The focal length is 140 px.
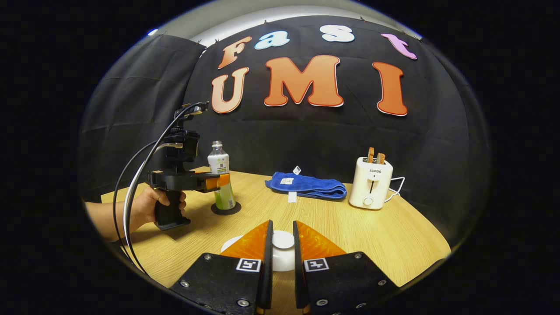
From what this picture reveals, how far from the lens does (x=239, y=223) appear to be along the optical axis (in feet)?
0.977

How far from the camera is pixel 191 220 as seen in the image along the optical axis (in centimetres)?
27.5

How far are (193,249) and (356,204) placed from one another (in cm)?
44.5

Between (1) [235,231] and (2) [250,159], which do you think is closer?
(1) [235,231]

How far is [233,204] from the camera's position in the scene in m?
0.366

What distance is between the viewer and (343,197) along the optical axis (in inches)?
16.61

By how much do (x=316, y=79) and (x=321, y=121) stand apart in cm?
21.9

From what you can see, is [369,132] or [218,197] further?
[369,132]

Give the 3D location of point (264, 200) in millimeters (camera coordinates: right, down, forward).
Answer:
(-57, 146, 438)

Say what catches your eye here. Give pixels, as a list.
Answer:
- lid (283, 239)

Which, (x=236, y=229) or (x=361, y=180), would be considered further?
(x=361, y=180)

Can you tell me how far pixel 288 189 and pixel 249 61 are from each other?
780mm

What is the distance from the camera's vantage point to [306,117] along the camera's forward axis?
55.6cm

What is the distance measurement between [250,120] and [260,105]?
0.330 feet

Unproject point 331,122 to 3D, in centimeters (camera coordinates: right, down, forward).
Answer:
(20.5, -17.8, 52.1)

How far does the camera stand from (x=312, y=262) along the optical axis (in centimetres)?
6.6

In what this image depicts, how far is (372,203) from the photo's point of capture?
33.0 cm

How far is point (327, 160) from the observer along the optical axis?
22.59 inches
